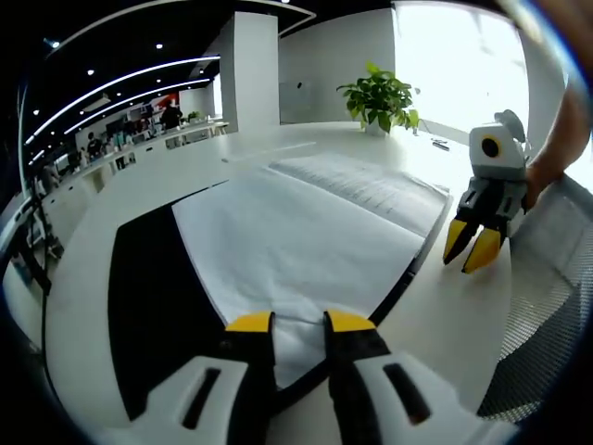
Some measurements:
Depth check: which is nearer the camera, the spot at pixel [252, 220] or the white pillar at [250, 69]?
the spot at pixel [252, 220]
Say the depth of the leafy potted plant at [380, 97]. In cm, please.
approximately 67.2 cm
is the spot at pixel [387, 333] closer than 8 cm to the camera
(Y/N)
N
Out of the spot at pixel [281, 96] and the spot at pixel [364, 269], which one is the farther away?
the spot at pixel [281, 96]
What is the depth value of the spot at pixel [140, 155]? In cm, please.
approximately 151.5 cm
